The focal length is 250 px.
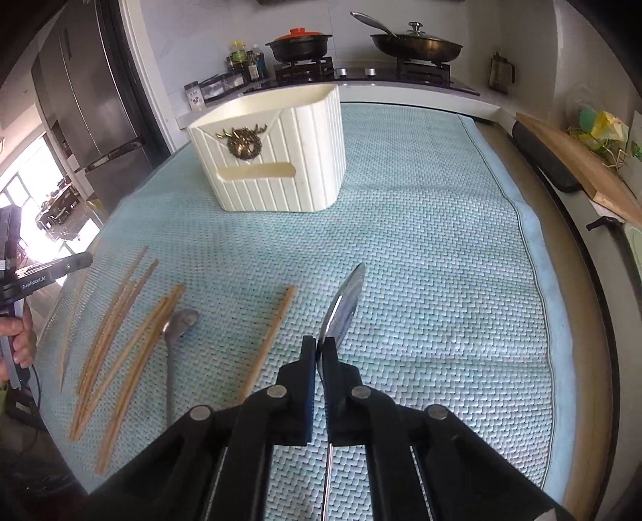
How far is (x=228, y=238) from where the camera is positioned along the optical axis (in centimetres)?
26.7

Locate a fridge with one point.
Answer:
(92, 100)

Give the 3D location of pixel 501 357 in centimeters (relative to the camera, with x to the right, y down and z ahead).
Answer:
(14.9, 6.5, 15.1)

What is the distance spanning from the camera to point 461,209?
0.795 feet

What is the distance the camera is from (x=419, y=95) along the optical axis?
1.479 feet

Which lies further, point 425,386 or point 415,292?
point 415,292

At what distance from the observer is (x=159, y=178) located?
1.459 feet

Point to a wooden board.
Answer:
(578, 164)

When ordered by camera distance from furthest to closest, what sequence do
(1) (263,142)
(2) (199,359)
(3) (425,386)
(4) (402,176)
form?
(4) (402,176)
(1) (263,142)
(2) (199,359)
(3) (425,386)

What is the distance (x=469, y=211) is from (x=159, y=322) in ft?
1.172

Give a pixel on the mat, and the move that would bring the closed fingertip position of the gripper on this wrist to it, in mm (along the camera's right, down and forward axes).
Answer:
(415, 234), offset (99, -81, 108)

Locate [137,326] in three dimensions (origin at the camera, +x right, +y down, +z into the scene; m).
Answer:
(-0.197, 0.054, 0.215)

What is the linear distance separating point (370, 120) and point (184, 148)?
486 millimetres

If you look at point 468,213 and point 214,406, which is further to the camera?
point 468,213

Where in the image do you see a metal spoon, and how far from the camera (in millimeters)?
(346, 301), 139 millimeters

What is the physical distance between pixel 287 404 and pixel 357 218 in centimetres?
22.5

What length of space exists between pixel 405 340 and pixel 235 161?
238 millimetres

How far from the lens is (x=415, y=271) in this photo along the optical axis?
0.691 feet

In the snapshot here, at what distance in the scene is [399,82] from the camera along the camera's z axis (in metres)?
0.507

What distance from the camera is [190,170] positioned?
42.0cm

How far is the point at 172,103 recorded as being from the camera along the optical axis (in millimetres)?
604
